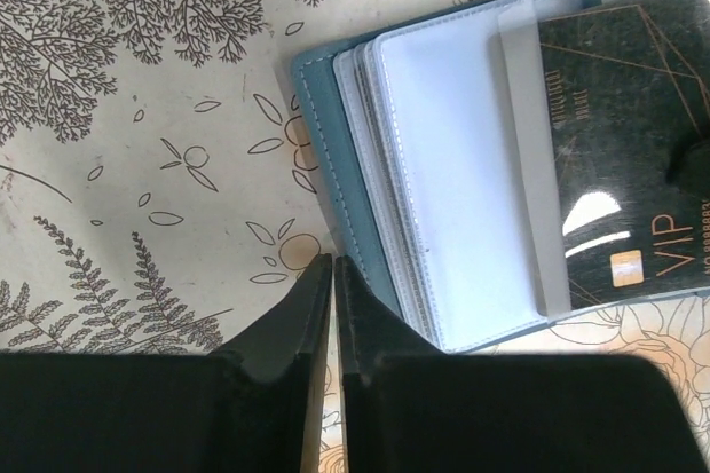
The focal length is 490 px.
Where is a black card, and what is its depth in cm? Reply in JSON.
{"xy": [630, 52], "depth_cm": 12.6}
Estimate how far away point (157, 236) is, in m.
0.147
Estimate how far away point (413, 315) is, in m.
0.148
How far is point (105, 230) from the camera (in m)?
0.146
